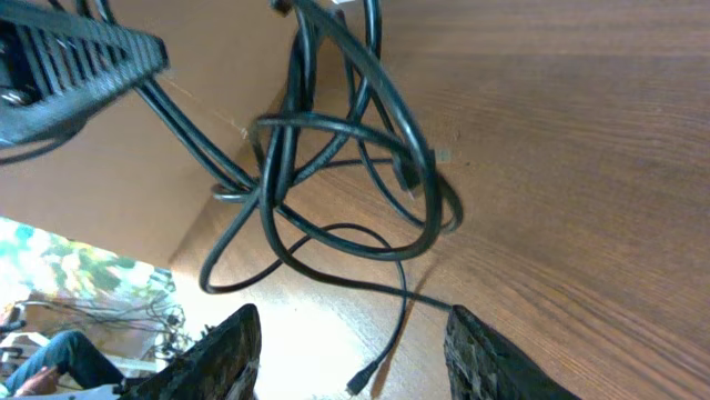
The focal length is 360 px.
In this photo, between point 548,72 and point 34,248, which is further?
point 34,248

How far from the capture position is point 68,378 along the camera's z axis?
1577mm

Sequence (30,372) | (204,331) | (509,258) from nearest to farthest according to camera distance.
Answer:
(509,258) → (204,331) → (30,372)

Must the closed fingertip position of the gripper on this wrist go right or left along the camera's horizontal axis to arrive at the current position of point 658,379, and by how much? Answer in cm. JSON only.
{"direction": "right", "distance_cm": 21.2}

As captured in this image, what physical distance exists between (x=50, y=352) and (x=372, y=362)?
72.64 inches

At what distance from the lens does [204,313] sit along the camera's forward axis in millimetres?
689

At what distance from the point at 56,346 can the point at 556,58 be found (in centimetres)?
211.5

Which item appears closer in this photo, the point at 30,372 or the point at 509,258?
the point at 509,258

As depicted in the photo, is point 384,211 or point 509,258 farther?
point 384,211

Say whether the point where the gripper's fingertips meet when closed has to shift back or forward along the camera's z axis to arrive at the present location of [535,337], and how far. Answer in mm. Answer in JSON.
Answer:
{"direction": "forward", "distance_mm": 212}

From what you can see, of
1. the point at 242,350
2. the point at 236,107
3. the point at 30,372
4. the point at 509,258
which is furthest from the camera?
the point at 30,372

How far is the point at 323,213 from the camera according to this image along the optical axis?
1.909 ft

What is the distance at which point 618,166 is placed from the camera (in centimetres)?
32.4

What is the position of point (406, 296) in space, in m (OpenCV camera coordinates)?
(0.062, 0.111, 0.410)

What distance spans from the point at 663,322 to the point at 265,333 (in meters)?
0.471

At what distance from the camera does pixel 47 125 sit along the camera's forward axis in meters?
0.163

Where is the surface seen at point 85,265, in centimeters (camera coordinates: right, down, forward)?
(-173.9, 43.4, 233.0)

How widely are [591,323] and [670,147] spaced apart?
0.165 meters

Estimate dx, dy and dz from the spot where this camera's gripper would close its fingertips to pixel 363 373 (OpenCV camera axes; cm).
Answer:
(1.3, 16.1, 30.7)

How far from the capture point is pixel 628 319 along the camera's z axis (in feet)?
0.890

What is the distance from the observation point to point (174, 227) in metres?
0.918

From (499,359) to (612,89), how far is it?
400mm

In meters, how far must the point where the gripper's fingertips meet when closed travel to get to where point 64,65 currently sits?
0.177

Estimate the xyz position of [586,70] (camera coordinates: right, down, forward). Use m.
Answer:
(0.254, -0.138, 0.387)

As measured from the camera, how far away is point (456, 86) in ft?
1.672

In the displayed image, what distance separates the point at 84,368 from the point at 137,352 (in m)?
1.015

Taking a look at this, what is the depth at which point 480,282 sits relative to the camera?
1.179 ft
